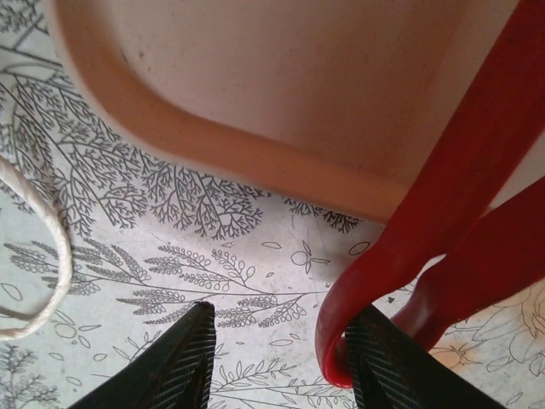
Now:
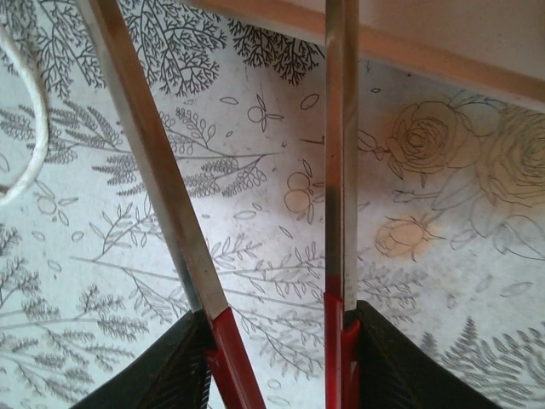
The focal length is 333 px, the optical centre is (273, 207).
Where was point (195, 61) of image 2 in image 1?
[236, 208]
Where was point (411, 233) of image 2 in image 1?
[449, 358]
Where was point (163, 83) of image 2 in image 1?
[198, 226]
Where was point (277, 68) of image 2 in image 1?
[327, 217]
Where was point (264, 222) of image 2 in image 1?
[301, 349]
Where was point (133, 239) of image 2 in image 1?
hidden
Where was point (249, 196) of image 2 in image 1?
[286, 327]
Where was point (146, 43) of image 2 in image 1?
[181, 189]
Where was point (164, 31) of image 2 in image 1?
[202, 178]
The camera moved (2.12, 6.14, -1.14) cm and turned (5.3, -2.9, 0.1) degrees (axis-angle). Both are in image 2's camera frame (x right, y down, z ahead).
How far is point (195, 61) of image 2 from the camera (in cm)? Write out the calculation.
Same point in image 1: (236, 208)
Lens distortion: small
With the camera's turn undone = (236, 208) rotated by (-5.3, 2.9, -0.1) degrees = (253, 239)
Parallax in y = 239 − 61 = 178 px
Pixels from centre = 239 − 207 = 32 px
Depth = (focal length × move down − pixels from centre × move ahead) / parallax = (333 × 6.14 − 32 × (-1.14)) / 178 = (2044.62 − (-36.48)) / 178 = 2081.1 / 178 = 11.7 cm
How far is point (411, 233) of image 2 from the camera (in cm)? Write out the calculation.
Same point in image 1: (449, 358)
Lens distortion: small
With the camera's turn undone = (449, 358) rotated by (-5.3, 2.9, -0.1) degrees = (481, 402)
Parallax in y = 402 − 233 = 169 px
Pixels from centre = 402 − 207 = 195 px
Depth = (focal length × move down − pixels from centre × move ahead) / parallax = (333 × 6.14 − 195 × (-1.14)) / 169 = (2044.62 − (-222.3)) / 169 = 2266.92 / 169 = 13.4 cm
